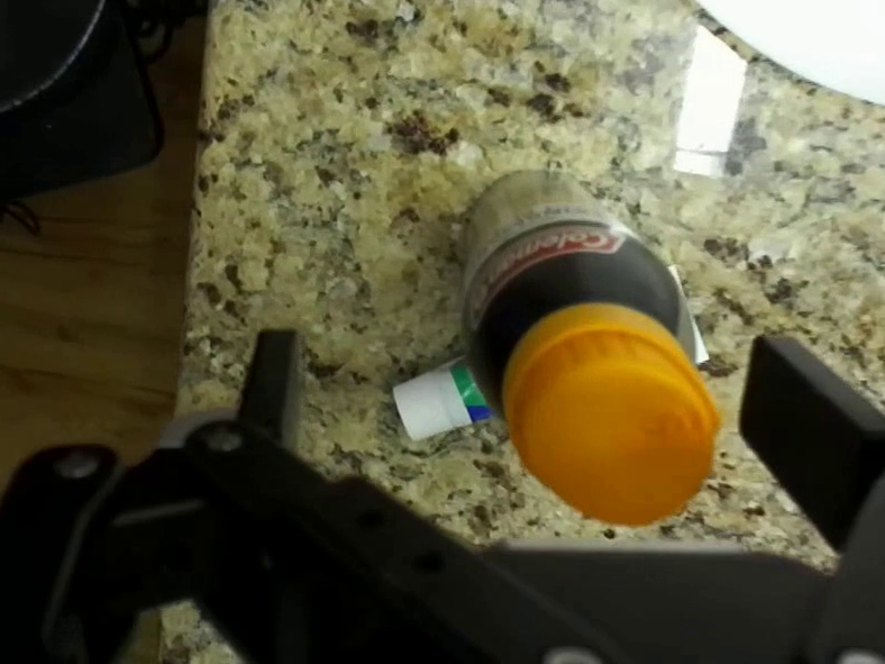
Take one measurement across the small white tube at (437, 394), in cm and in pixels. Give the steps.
True size ≈ 2.4 cm
Edges: (427, 372), (452, 429)
Apparent size = sqrt((452 - 427)^2 + (429 - 372)^2) = 62 px
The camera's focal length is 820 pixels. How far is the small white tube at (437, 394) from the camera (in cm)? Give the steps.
Depth = focal length * true size / apparent size = 820 * 2.4 / 62 = 31.7 cm
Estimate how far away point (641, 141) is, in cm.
31.0
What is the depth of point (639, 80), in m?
0.306
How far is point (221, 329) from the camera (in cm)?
34.8
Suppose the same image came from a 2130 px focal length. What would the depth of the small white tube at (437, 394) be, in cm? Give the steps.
Depth = focal length * true size / apparent size = 2130 * 2.4 / 62 = 82.5 cm
